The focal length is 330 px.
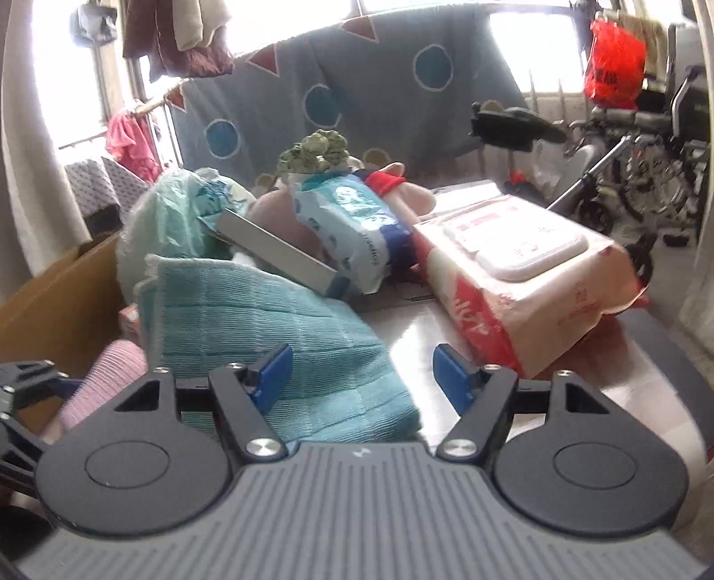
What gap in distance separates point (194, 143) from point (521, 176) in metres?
1.63

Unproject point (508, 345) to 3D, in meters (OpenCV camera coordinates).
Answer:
(0.094, 0.044, 0.197)

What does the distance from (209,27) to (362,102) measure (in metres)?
0.77

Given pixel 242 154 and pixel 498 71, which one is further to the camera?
pixel 242 154

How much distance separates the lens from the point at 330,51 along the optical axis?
1.29 m

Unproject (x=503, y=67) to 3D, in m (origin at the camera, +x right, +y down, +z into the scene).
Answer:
(0.647, -0.954, 1.210)

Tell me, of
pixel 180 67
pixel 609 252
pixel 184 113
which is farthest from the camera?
pixel 184 113

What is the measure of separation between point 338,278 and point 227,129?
1618mm

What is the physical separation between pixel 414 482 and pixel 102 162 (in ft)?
5.33

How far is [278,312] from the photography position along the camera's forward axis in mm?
202

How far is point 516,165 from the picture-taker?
1.48 meters

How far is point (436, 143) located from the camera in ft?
4.71

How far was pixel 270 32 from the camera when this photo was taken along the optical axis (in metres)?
1.43

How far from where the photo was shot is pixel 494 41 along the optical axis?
1.16 meters

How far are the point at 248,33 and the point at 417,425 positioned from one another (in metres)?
2.02

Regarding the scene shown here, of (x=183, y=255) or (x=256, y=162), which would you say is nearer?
(x=183, y=255)

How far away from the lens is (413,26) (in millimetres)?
1188

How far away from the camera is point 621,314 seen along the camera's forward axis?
0.22m

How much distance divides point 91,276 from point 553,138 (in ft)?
4.10

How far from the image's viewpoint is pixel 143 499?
3.9cm

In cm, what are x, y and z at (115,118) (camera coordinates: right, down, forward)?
(-157.3, -101.5, 153.4)

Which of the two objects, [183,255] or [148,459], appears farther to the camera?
[183,255]

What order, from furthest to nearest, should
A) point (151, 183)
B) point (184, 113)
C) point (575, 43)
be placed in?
point (151, 183), point (184, 113), point (575, 43)
